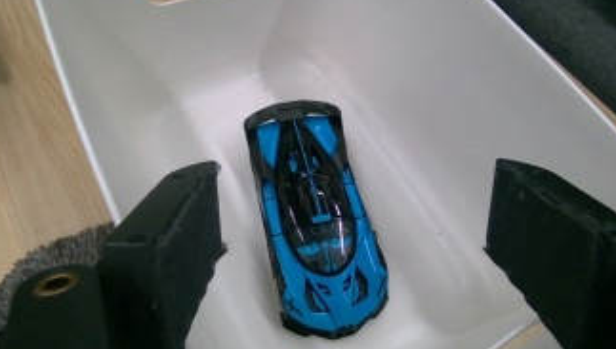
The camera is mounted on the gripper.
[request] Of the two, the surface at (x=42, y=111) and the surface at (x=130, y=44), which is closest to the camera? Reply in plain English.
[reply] The surface at (x=130, y=44), I think.
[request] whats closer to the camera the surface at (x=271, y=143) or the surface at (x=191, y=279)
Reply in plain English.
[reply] The surface at (x=191, y=279).
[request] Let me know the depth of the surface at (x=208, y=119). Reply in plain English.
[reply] The camera is 320 mm from the surface at (x=208, y=119).
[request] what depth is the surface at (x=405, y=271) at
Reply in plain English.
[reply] Its depth is about 273 mm.
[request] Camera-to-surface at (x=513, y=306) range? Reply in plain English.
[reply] It's 243 mm away.
